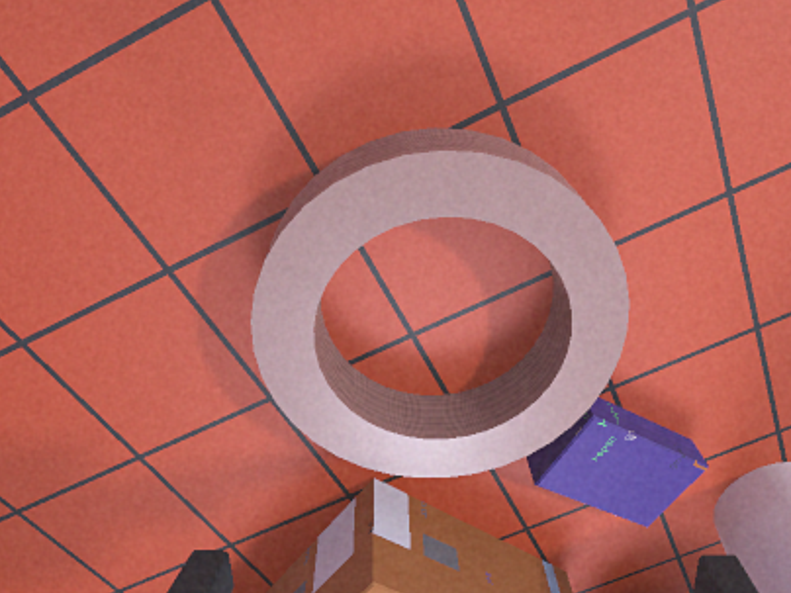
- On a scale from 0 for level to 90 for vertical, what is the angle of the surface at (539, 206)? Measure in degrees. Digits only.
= 0
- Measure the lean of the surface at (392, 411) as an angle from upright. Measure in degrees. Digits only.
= 0
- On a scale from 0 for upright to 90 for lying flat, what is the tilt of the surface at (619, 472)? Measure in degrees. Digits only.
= 90
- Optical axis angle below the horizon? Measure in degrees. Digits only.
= 62
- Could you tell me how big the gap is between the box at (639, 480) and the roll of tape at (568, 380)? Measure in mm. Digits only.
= 10
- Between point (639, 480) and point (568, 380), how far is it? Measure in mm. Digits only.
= 64
